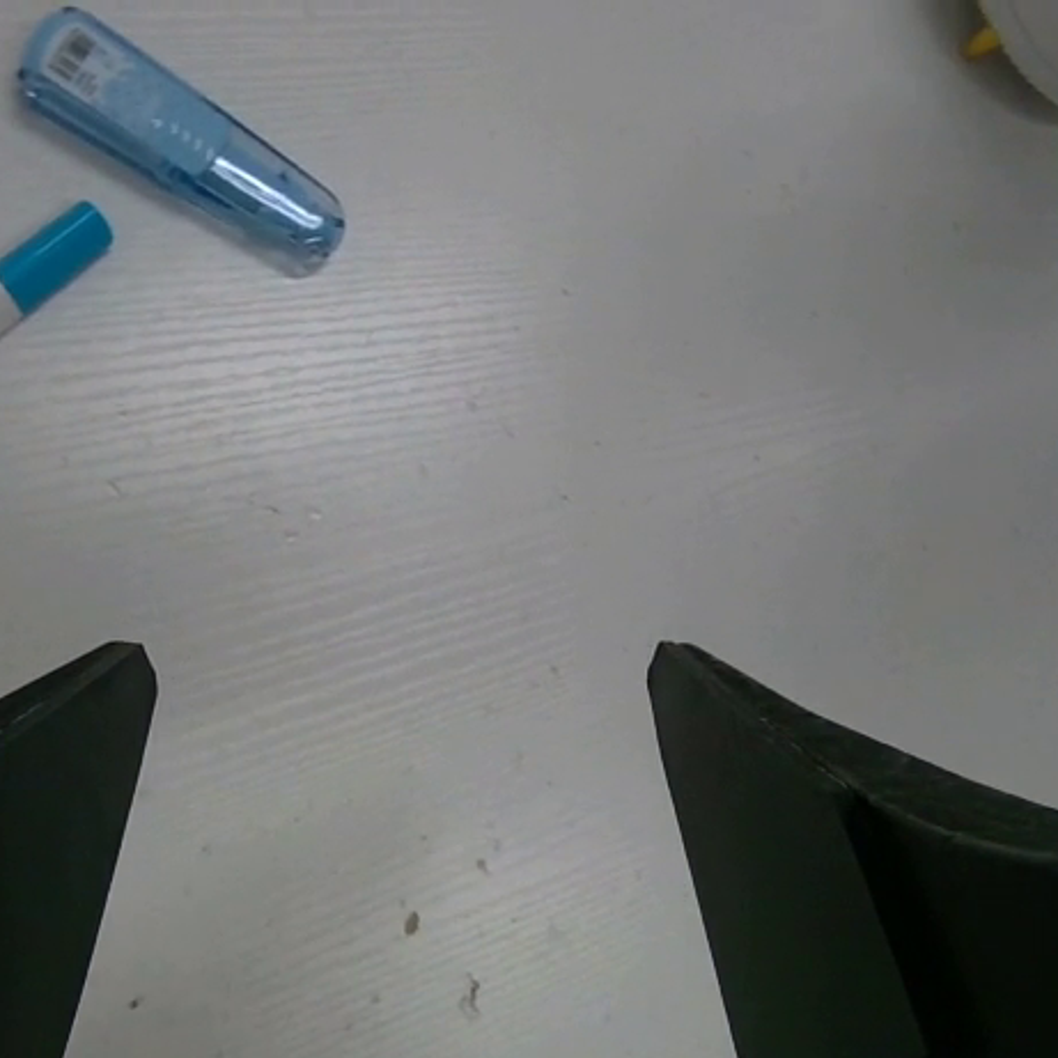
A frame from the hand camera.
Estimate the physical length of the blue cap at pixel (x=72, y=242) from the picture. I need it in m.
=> I'd say 0.029m.
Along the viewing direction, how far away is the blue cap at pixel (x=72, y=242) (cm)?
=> 21.4cm, roughly.
